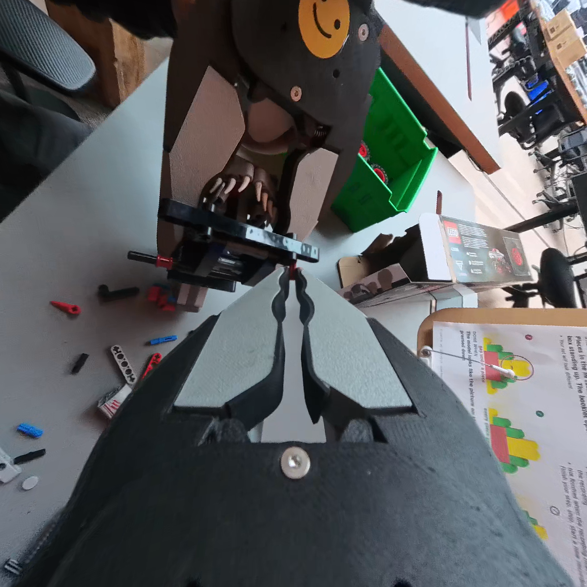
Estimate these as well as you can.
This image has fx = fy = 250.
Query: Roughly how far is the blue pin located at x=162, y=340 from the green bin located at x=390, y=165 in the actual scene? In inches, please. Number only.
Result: 20
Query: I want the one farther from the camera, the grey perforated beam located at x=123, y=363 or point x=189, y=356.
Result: grey perforated beam located at x=123, y=363
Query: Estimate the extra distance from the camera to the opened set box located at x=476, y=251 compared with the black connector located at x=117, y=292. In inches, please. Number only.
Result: 4
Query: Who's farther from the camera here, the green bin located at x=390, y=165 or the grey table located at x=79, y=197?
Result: green bin
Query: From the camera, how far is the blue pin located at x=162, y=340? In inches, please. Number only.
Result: 10
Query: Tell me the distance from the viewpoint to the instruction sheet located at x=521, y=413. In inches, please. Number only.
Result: 11
